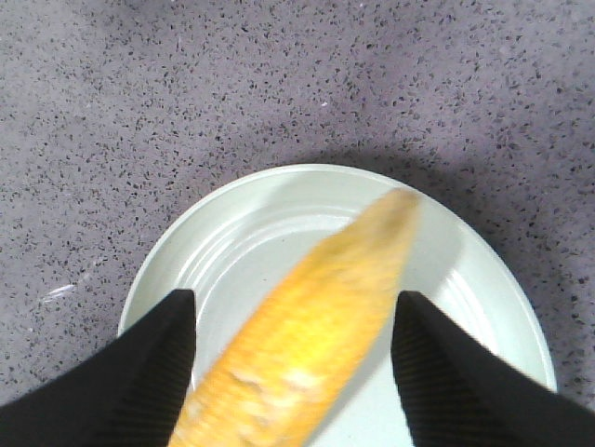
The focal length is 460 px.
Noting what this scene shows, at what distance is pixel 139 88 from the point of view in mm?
270

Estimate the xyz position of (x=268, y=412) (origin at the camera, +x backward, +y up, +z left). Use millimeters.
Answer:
(-151, -66, 10)

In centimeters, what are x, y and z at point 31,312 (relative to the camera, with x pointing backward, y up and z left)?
(-28.1, -6.2, 16.2)

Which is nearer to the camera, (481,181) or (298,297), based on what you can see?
(298,297)

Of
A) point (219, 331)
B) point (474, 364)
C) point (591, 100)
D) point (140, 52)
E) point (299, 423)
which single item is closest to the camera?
point (474, 364)

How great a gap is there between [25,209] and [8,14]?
0.427 ft

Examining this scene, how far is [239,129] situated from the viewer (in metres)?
0.252

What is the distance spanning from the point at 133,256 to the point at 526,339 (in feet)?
0.667

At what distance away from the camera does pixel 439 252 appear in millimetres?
203

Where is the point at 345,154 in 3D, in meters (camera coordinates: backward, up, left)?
(-0.234, 0.029, -0.024)

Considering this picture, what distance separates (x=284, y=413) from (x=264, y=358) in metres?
0.018

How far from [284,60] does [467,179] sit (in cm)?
11.3

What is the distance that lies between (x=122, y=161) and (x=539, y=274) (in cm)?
22.7

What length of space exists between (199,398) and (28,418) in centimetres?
9.7

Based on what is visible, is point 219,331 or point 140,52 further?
point 140,52

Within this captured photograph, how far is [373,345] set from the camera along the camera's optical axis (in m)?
0.217

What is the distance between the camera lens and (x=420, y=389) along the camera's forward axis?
0.103 metres

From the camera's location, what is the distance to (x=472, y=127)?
0.719 feet

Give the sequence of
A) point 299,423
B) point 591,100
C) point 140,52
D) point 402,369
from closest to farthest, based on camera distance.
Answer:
point 402,369, point 299,423, point 591,100, point 140,52

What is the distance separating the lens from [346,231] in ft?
0.603

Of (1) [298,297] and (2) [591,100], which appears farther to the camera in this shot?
(2) [591,100]

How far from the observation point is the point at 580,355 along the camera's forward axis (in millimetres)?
199

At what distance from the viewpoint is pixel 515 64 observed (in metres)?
0.217
